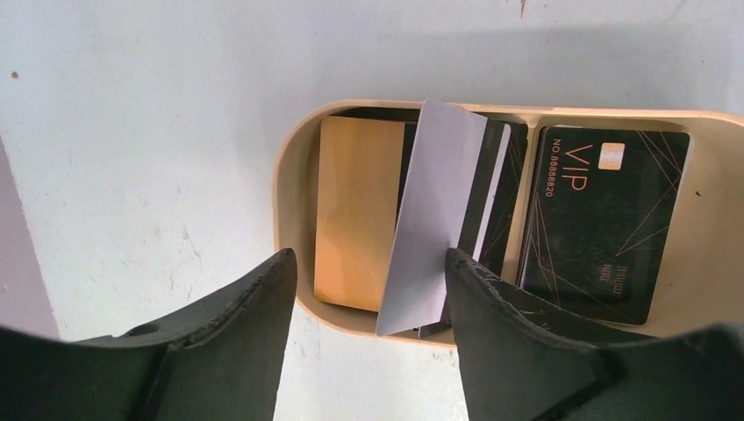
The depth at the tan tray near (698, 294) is 16.9 centimeters.
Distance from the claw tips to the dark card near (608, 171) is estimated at 10.4 centimeters.
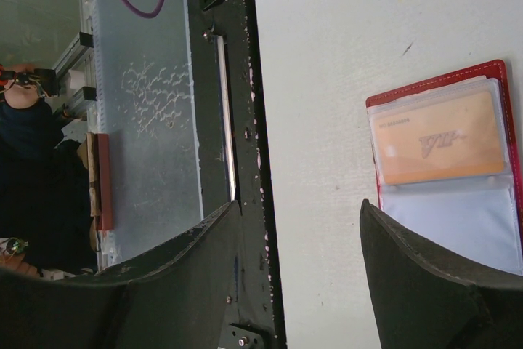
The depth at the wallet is 22.7 centimeters.
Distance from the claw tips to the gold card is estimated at 13.4 centimeters.
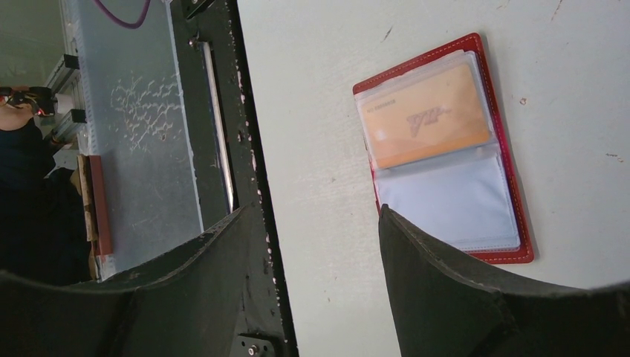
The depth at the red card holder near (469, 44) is 22.1 centimeters.
